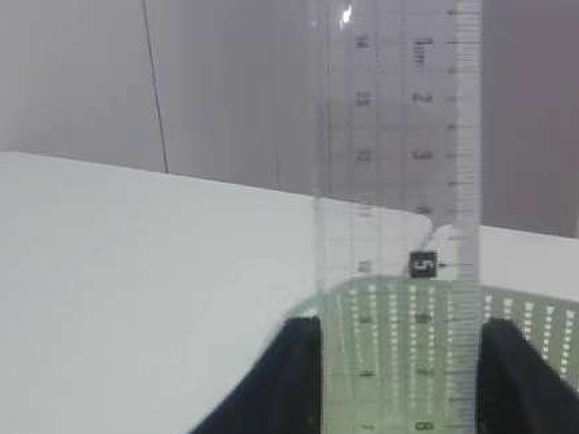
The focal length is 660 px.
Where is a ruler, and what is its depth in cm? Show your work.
Location: (394, 18)
Edges: (318, 245), (476, 245)
Size in pixels = 476 - 318 = 158 px
Physical size: about 2.9 cm
Depth = focal length * physical size / size in pixels = 660 * 2.9 / 158 = 12.1 cm
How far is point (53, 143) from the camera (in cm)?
105.7
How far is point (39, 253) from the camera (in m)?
0.644
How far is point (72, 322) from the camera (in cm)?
53.3
